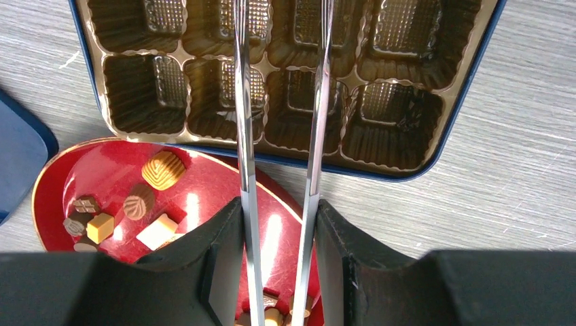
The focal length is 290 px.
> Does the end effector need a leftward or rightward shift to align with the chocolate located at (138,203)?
Left
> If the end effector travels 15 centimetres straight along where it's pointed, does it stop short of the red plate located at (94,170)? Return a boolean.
False
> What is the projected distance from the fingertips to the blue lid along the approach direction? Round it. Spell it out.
Ten centimetres
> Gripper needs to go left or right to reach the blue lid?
Left
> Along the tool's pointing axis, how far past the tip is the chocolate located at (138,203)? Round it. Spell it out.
Six centimetres
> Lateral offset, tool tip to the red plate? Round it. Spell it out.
Seventeen centimetres left
